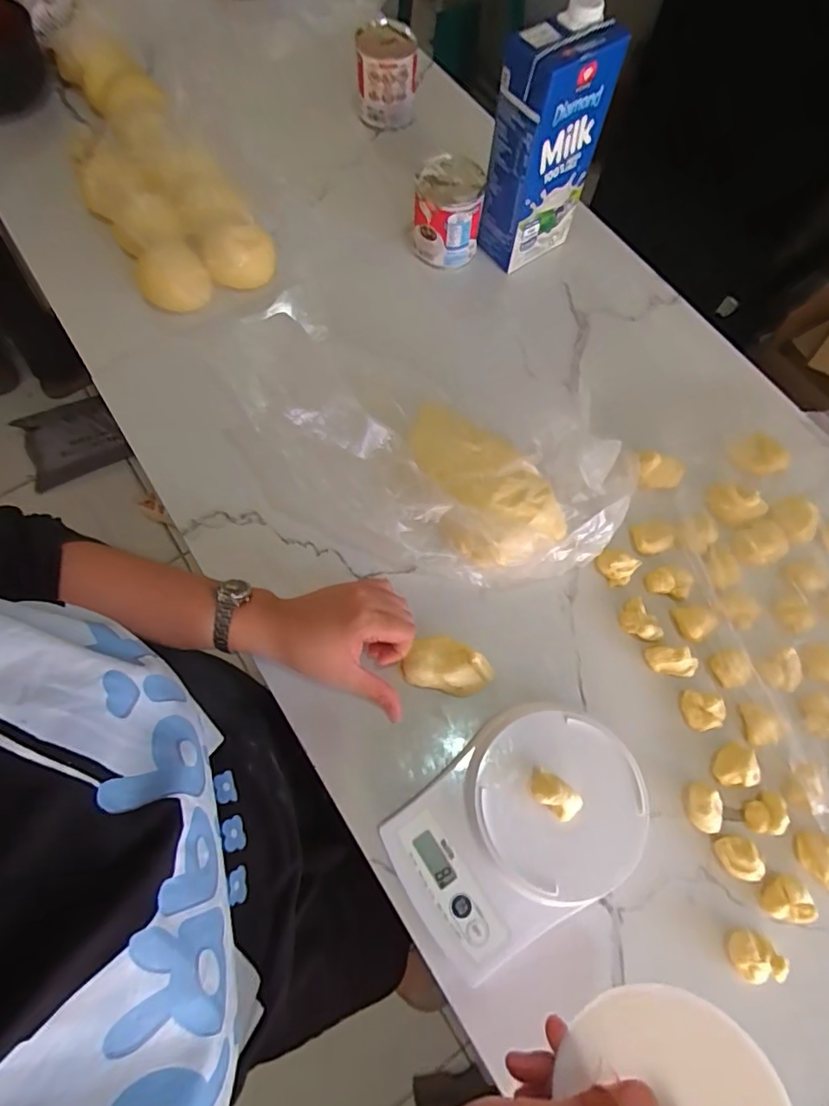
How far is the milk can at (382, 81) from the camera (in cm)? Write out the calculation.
Edges: (384, 18), (391, 129)
Actual size ≈ 13.1 cm
Apparent size = √((391 − 384)² + (129 − 18)²) = 111 px
Focal length ≈ 530 px
Distance from the camera = focal length × actual size / apparent size = 530 × 13.1 / 111 = 62.5 cm
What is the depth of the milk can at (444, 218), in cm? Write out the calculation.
Edges: (452, 155), (438, 268)
Actual size ≈ 12.5 cm
Apparent size = √((452 − 438)² + (268 − 155)²) = 114 px
Distance from the camera = focal length × actual size / apparent size = 530 × 12.5 / 114 = 58.1 cm
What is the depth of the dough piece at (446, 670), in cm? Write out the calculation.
Edges: (403, 658), (492, 679)
Actual size ≈ 7.5 cm
Apparent size = √((492 − 403)² + (679 − 658)²) = 91 px
Distance from the camera = focal length × actual size / apparent size = 530 × 7.5 / 91 = 43.7 cm
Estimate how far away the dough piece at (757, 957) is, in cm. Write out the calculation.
Edges: (730, 931), (782, 982)
Actual size ≈ 5.4 cm
Apparent size = √((782 − 730)² + (982 − 931)²) = 73 px
Distance from the camera = focal length × actual size / apparent size = 530 × 5.4 / 73 = 39.2 cm
